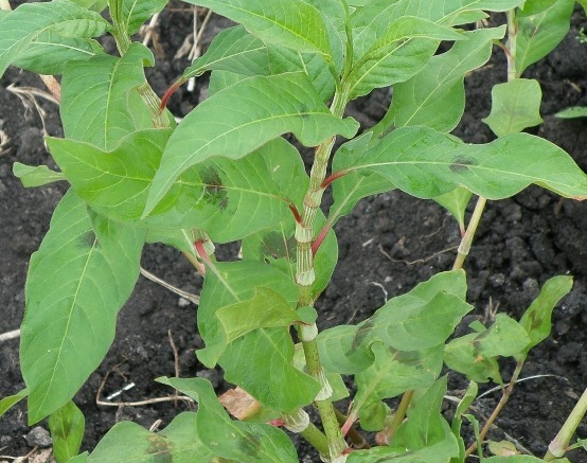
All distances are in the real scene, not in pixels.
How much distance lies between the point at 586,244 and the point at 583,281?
3.7 inches

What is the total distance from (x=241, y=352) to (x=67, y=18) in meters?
0.56

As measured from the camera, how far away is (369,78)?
147 centimetres

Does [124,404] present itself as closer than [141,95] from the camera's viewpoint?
No

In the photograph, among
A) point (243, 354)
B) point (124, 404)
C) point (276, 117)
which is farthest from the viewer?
point (124, 404)

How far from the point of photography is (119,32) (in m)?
1.61

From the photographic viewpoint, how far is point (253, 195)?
145 cm

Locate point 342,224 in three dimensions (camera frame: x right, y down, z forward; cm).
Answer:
(14, -2, 293)

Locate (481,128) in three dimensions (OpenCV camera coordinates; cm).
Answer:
(52, -29, 293)

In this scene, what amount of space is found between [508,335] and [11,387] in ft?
4.42

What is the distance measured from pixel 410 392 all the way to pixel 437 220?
65cm

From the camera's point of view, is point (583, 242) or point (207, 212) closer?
point (207, 212)

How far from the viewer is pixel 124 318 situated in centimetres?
284

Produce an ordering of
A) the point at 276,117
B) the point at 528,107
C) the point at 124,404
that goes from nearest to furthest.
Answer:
the point at 276,117, the point at 528,107, the point at 124,404

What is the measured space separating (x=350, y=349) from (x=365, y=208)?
124cm

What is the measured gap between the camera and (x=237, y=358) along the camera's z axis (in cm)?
160

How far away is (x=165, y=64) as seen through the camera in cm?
328

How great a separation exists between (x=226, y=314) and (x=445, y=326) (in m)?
0.42

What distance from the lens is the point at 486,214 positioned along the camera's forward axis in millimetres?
2824

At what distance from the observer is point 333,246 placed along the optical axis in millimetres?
1885

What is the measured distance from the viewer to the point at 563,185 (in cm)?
138

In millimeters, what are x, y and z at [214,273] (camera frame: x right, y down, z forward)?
(-125, 67, 1670)

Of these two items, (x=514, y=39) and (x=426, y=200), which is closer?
(x=514, y=39)
